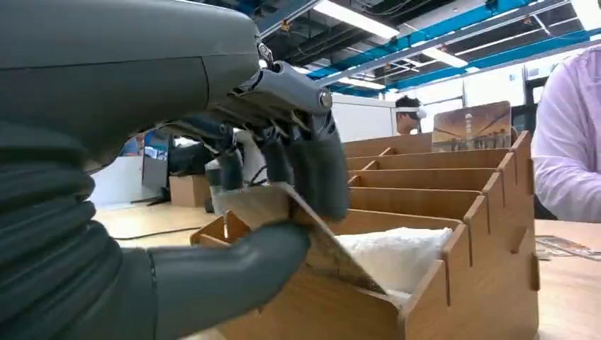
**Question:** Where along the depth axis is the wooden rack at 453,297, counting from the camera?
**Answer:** 122 millimetres

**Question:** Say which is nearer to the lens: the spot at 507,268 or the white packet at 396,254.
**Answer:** The white packet at 396,254

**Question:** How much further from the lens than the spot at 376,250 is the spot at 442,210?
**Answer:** 26 millimetres

